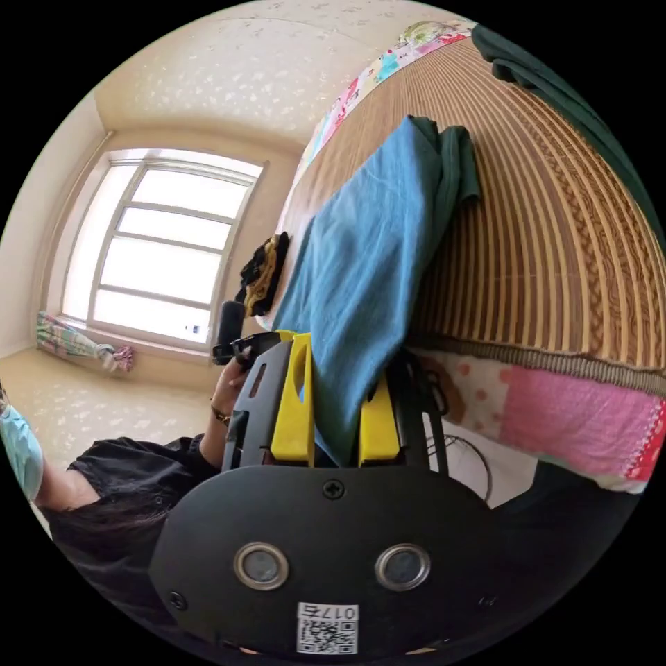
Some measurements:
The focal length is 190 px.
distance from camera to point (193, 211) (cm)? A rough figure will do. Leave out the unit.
120

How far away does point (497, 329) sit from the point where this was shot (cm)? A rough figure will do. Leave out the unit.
9

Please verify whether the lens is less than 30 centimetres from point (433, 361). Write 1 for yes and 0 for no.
1

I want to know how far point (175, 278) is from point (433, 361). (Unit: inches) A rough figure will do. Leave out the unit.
73

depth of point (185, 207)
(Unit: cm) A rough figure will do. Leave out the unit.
116

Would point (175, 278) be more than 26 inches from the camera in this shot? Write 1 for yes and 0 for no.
1

